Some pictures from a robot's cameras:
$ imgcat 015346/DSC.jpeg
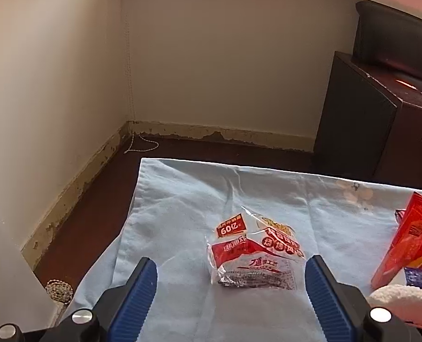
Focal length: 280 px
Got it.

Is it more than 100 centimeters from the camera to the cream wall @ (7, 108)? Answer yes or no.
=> no
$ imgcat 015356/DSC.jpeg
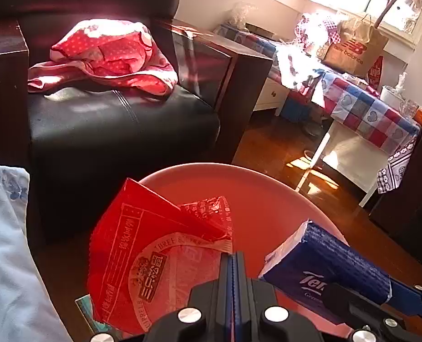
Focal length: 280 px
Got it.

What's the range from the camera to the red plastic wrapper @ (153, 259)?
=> I'd say 14.2 centimeters.
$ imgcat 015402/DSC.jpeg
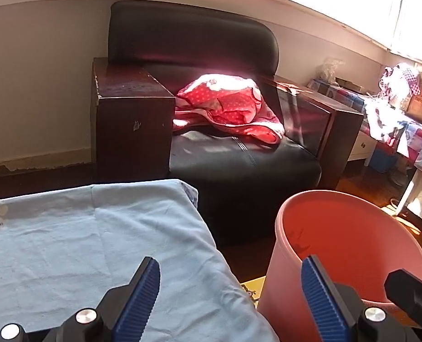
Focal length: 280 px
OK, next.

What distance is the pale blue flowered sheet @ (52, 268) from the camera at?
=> Maybe 25.5 centimeters.
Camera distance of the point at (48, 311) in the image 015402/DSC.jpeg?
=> The camera is 21.0 centimeters from the point at (48, 311) in the image 015402/DSC.jpeg.
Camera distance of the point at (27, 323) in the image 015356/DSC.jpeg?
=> The point at (27, 323) in the image 015356/DSC.jpeg sits about 14.0 centimeters away.
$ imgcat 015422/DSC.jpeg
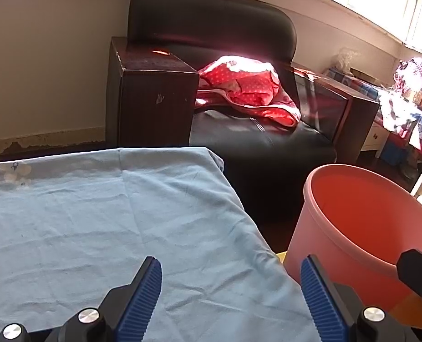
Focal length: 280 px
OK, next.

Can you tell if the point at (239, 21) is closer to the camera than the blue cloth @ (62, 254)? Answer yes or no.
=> no
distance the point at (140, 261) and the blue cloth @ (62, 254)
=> ~7.7 centimeters
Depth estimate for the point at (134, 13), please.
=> The camera is 94.3 centimeters from the point at (134, 13).
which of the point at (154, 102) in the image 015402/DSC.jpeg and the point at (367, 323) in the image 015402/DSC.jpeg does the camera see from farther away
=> The point at (154, 102) in the image 015402/DSC.jpeg, by depth.
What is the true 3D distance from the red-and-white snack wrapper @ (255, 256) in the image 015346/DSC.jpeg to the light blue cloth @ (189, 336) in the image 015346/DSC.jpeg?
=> It's about 7.6 centimeters.
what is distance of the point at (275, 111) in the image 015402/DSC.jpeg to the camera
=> 114.8 centimeters from the camera.
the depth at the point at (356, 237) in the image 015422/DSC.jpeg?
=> About 43.6 centimeters.
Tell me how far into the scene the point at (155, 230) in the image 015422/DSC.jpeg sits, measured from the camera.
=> 28.4 centimeters.
